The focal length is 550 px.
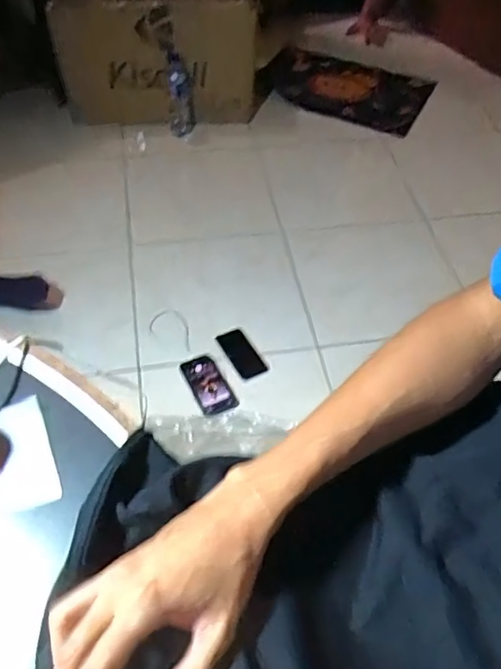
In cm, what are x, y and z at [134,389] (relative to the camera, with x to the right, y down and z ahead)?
(-24.3, 12.9, 115.0)

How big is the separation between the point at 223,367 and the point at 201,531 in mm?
844

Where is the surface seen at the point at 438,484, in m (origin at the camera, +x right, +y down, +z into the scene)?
(0.142, 0.117, 0.401)

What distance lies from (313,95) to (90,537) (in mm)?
1812

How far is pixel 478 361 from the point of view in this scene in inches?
16.22

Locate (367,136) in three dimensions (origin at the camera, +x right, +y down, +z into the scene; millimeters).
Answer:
(378, -610, 1851)

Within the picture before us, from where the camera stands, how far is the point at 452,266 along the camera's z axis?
1.464 metres

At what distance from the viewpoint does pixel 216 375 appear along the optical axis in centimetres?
116.5

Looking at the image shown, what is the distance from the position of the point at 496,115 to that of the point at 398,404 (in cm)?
186.6

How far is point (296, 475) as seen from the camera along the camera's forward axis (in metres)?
0.364

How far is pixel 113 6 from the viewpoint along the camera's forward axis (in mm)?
1574

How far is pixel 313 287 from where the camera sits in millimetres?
1349

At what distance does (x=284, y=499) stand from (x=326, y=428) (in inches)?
2.43

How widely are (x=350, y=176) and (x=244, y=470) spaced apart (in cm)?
160.6

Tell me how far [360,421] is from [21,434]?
0.268 meters

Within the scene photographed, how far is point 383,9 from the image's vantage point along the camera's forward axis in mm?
2280

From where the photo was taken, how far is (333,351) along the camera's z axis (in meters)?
1.227

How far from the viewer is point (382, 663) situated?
1.159 ft
